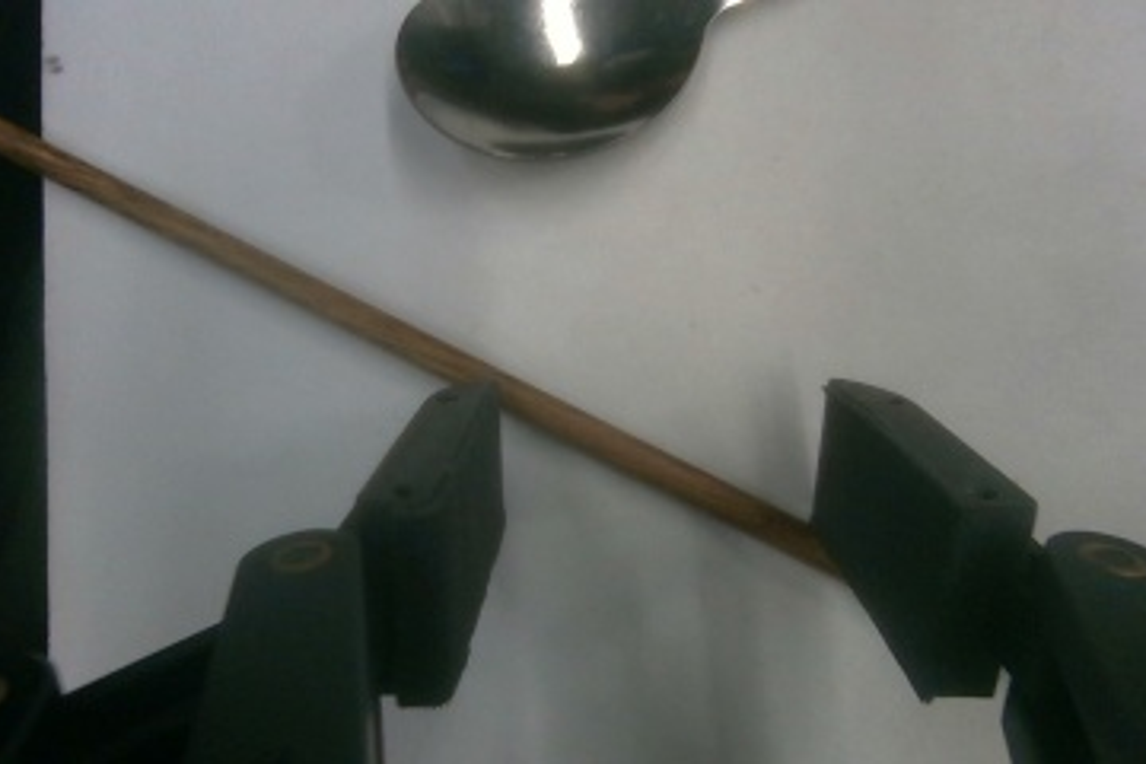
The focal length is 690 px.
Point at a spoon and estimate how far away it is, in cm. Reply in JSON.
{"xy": [539, 77], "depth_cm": 10.2}
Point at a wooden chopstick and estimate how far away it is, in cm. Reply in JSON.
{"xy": [609, 444], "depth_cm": 11.2}
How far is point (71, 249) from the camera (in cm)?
11.2
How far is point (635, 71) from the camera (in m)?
0.107
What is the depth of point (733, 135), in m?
0.120
